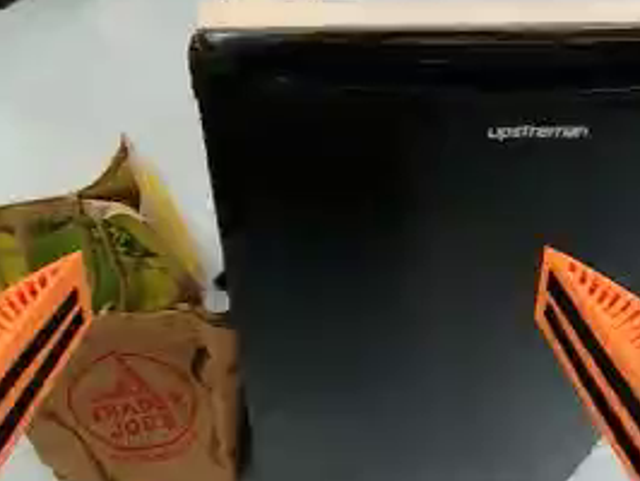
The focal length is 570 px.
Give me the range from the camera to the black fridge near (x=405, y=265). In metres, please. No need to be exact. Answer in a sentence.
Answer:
The distance between the lens and the black fridge near (x=405, y=265) is 0.49 metres.
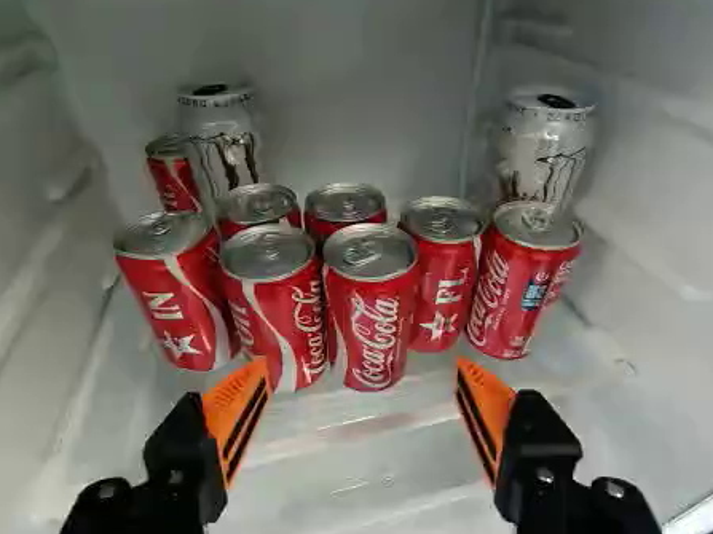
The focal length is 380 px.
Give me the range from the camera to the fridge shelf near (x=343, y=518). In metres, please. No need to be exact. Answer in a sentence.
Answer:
The distance between the lens and the fridge shelf near (x=343, y=518) is 0.35 metres.
